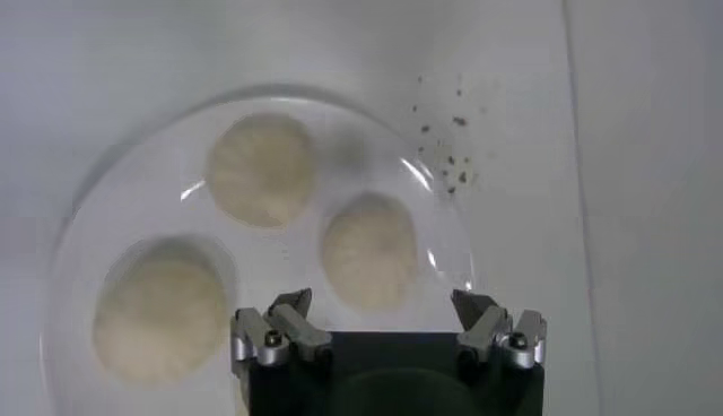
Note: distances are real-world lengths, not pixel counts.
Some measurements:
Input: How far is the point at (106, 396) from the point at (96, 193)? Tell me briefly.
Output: The distance is about 5.4 inches.
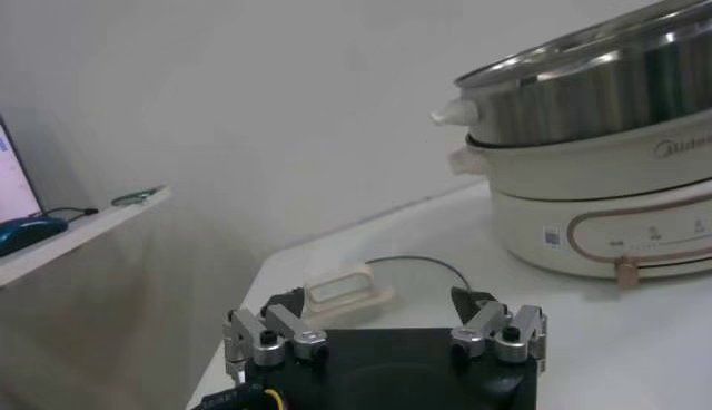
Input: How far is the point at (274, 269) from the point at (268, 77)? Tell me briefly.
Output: The distance is about 14.2 inches.
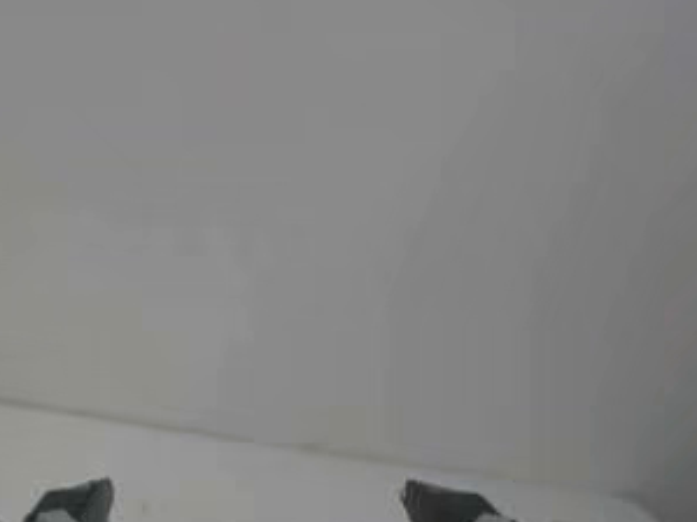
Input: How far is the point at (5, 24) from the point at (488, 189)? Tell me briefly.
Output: The distance is about 14.6 inches.
